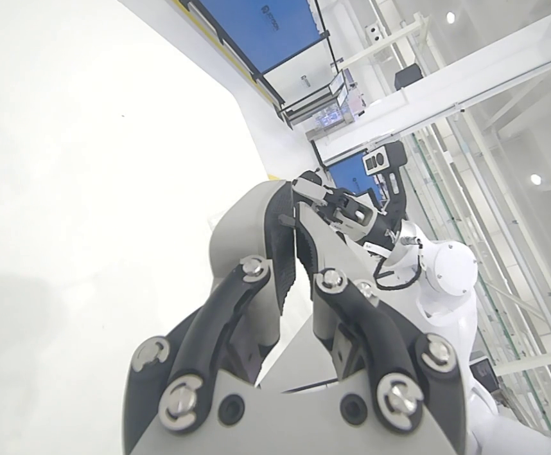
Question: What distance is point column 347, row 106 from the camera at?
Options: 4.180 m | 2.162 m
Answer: 4.180 m

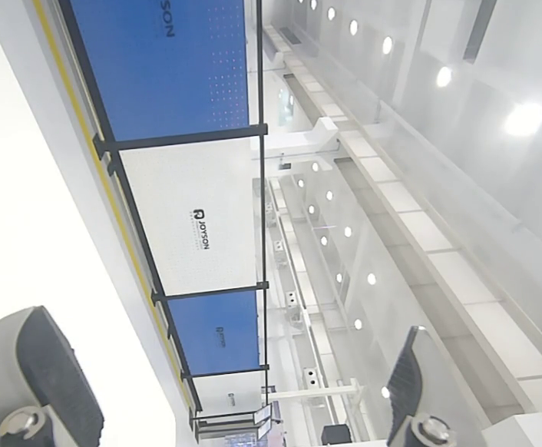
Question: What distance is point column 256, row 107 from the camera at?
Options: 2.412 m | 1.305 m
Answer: 2.412 m

